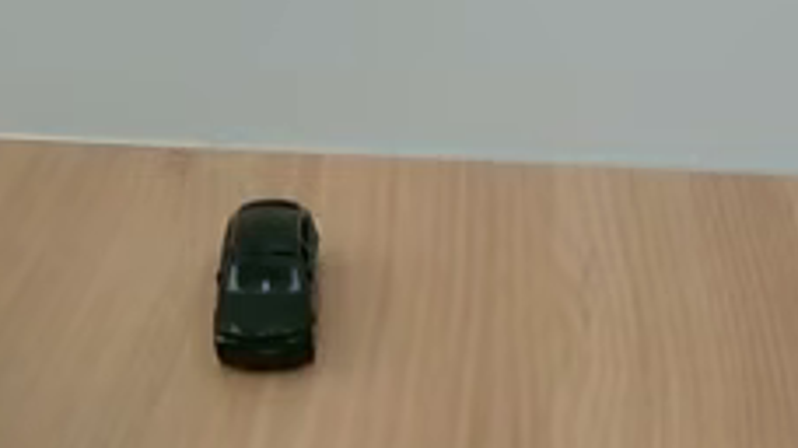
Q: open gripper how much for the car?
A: The span of the car from edge to edge is 2.7 centimetres.
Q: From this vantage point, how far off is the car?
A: The car lies at roughly 37.7 centimetres from the camera.
